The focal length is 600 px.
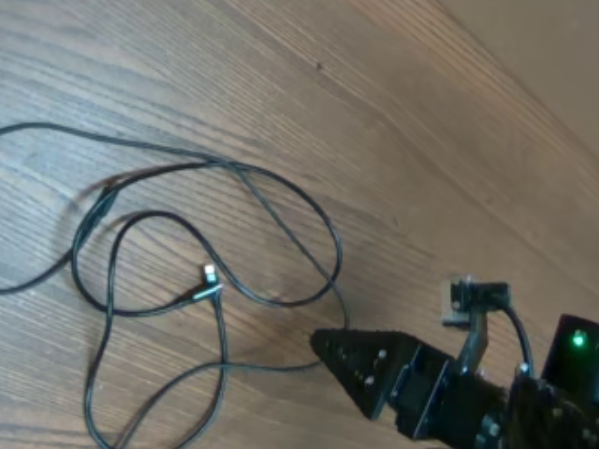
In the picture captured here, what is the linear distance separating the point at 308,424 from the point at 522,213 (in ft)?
1.310

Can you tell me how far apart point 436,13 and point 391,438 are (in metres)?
0.479

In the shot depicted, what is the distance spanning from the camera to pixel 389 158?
655 mm

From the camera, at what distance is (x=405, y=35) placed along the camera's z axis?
658mm

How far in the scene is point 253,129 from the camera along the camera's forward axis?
549 millimetres

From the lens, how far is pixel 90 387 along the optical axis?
472 mm

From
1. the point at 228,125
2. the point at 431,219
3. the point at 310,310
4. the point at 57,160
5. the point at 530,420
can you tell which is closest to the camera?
the point at 530,420

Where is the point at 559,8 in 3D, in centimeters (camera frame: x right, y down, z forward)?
(26.7, -22.4, 63.8)

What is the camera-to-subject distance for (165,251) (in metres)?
0.504

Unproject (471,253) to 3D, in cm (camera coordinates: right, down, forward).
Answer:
(20.4, 3.4, 75.0)

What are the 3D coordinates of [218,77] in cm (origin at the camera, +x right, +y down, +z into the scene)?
(-7.3, -13.1, 52.2)

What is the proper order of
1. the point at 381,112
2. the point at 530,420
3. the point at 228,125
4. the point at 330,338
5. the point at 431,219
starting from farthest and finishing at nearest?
the point at 431,219, the point at 381,112, the point at 228,125, the point at 330,338, the point at 530,420

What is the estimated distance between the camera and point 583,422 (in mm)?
84

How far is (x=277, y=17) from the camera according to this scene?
0.556m

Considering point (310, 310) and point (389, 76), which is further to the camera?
point (389, 76)

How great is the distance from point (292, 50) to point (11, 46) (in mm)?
260

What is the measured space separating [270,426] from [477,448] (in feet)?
0.703

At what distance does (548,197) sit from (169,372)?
0.572m

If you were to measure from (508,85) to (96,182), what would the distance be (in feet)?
1.775

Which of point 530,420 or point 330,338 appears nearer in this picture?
point 530,420

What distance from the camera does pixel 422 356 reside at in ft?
1.473

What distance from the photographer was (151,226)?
0.495m

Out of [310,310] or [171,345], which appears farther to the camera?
[310,310]
